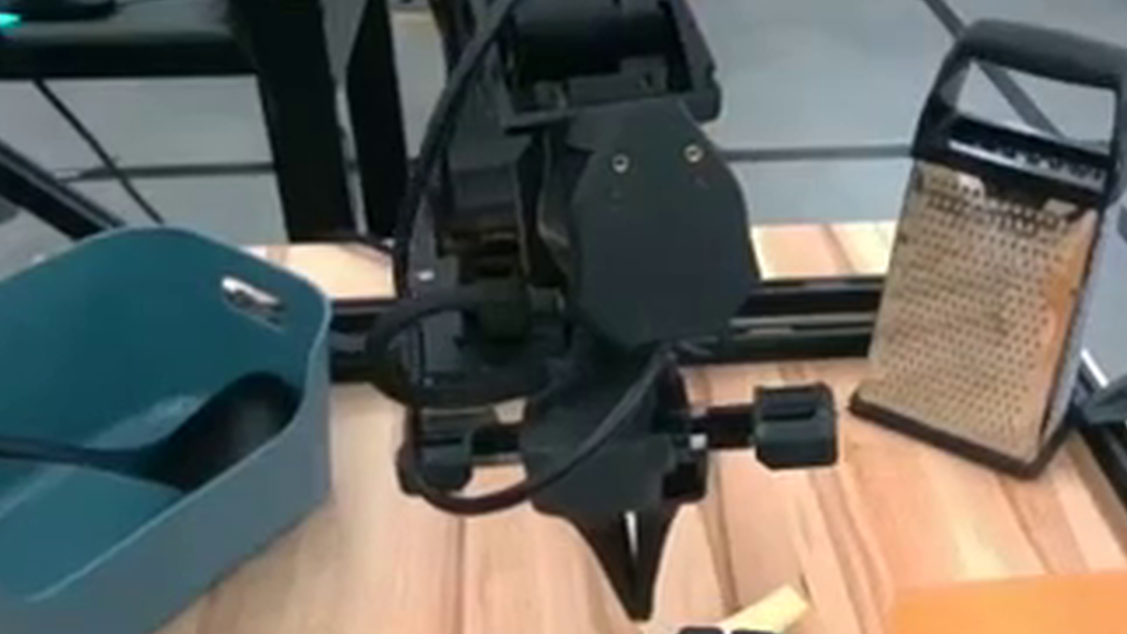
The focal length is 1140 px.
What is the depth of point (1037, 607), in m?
0.545
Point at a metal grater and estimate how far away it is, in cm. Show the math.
Position in the image: (1013, 194)
Endpoints: (946, 447), (1054, 33)
Size in pixels = √((1054 − 946)² + (447 − 33)²) = 428 px
True size ≈ 24.6 cm
Depth = focal length × true size / size in pixels = 1140 × 24.6 / 428 = 65.5 cm
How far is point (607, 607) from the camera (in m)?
0.608
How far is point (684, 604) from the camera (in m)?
0.612
